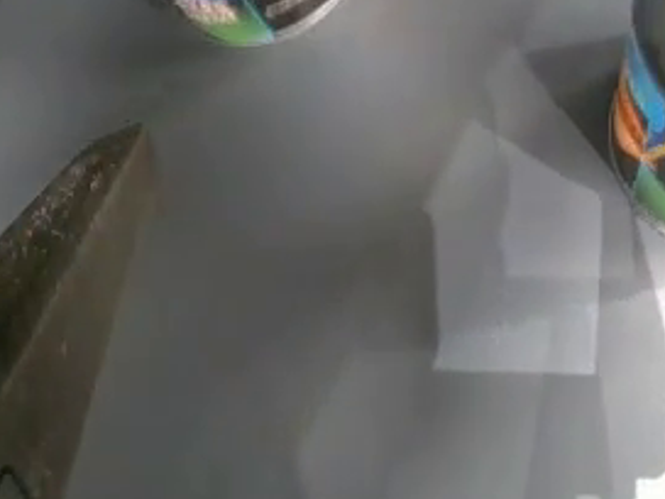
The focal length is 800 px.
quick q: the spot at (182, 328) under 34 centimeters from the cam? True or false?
true

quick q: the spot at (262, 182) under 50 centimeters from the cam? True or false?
true

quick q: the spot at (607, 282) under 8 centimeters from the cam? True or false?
false

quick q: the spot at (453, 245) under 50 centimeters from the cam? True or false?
true

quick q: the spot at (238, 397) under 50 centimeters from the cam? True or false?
true

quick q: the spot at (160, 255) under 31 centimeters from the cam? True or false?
true

